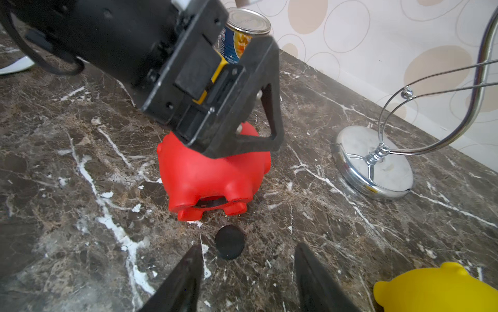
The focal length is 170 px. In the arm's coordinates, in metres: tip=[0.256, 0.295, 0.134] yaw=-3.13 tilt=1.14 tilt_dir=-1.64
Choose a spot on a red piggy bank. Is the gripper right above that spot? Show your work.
Red piggy bank: pixel (205, 183)
Going straight down, the gripper lands at: (228, 278)
Offset right in the image ≈ -0.033 m
Offset up in the image ≈ 0.058 m
Image right, in the arm's axes = (cos(yaw), sin(yaw)) = (cos(-3.13), sin(-3.13)) = (-1.000, -0.012)
Image up, in the arm's axes = (-sin(yaw), cos(yaw)) = (0.012, -1.000)
Move = offset right * image right + offset up * image up = -0.033 * (-1.000, -0.012) + 0.058 * (0.012, -1.000) = (0.034, -0.058) m
Target = tip + move = (0.256, 0.295) + (0.034, -0.058) = (0.290, 0.237) m
Distance to move = sqrt(0.034^2 + (-0.058)^2) = 0.067 m
Lined up (within 0.02 m)? 0.067 >= 0.02, so no
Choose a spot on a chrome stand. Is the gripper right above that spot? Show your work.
Chrome stand: pixel (372, 164)
Going straight down, the gripper lands at: (228, 278)
Offset right in the image ≈ 0.234 m
Offset up in the image ≈ 0.157 m
Image right, in the arm's axes = (cos(yaw), sin(yaw)) = (cos(-3.13), sin(-3.13)) = (-1.000, -0.012)
Image up, in the arm's axes = (-sin(yaw), cos(yaw)) = (0.012, -1.000)
Move = offset right * image right + offset up * image up = 0.234 * (-1.000, -0.012) + 0.157 * (0.012, -1.000) = (-0.232, -0.160) m
Target = tip + move = (0.256, 0.295) + (-0.232, -0.160) = (0.024, 0.135) m
Distance to move = sqrt((-0.232)^2 + (-0.160)^2) = 0.282 m
Lined up (within 0.02 m)? 0.282 >= 0.02, so no
